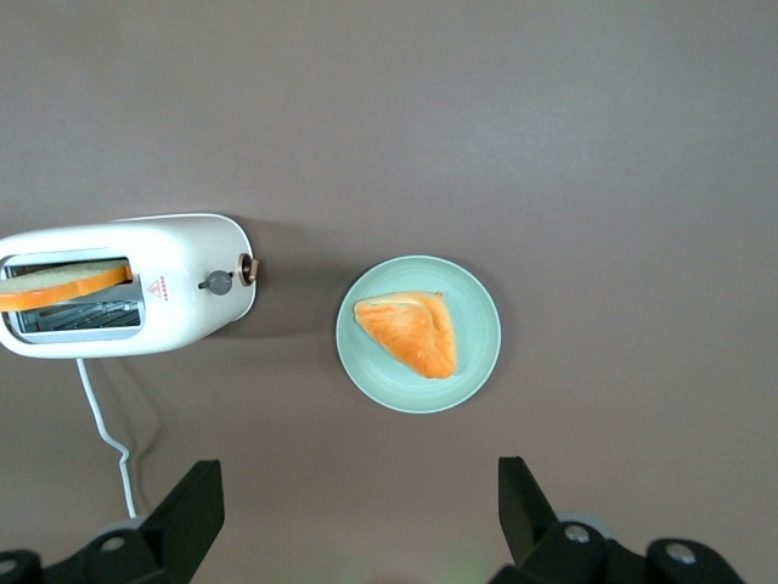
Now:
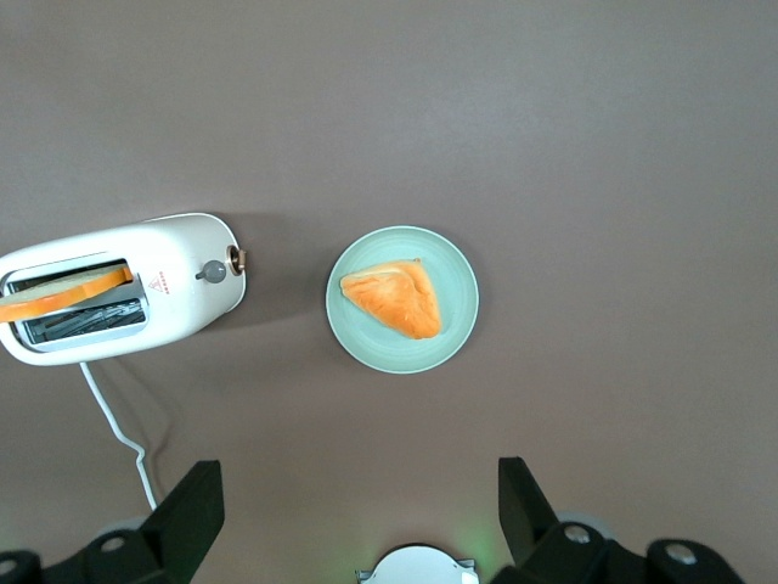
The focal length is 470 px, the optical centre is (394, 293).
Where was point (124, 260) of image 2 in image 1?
[126, 259]
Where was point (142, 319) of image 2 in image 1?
[137, 322]
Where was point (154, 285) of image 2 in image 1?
[154, 289]
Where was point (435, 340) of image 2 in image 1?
[448, 381]
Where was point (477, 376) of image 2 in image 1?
[488, 426]
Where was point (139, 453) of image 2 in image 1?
[123, 454]
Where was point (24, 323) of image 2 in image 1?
[15, 311]
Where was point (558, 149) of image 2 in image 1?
[609, 194]
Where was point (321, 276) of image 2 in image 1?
[336, 296]
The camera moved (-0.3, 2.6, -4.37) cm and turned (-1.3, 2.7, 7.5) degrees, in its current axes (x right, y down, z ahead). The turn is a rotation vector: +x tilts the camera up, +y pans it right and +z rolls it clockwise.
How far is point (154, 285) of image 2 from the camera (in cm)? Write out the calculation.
Match in image 1: (154, 289)
Lens distortion: small
Without the rotation = (154, 289) rotated by (1.3, -2.7, -7.5) degrees = (126, 312)
Parallax in x = 126 - 154 = -28 px
Pixels from centre = 126 - 394 = -268 px
Depth = (focal length × move right - pixels from centre × move ahead) / parallax = (470 × (-0.3) - (-268) × (-4.37)) / (-28) = (-141 - 1171.16) / (-28) = -1312.16 / (-28) = 46.9 cm
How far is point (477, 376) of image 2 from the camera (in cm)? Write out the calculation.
Match in image 1: (488, 426)
Lens distortion: small
Without the rotation = (488, 426) rotated by (1.3, -2.7, -7.5) degrees = (480, 402)
Parallax in y = 402 - 376 = 26 px
Pixels from centre = 402 - 293 = 109 px
Depth = (focal length × move down - pixels from centre × move ahead) / parallax = (470 × 2.6 - 109 × (-4.37)) / 26 = (1222 - (-476.33)) / 26 = 1698.33 / 26 = 65.3 cm
